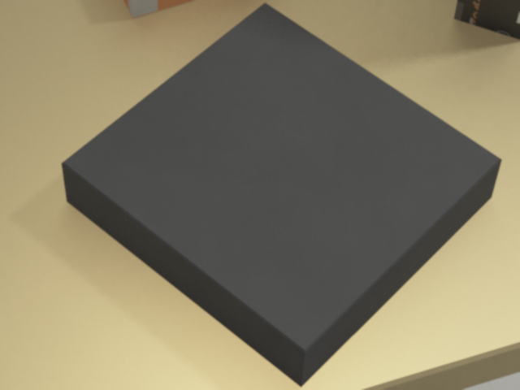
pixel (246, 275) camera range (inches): 25.0
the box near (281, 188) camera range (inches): 26.2
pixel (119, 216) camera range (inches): 26.1
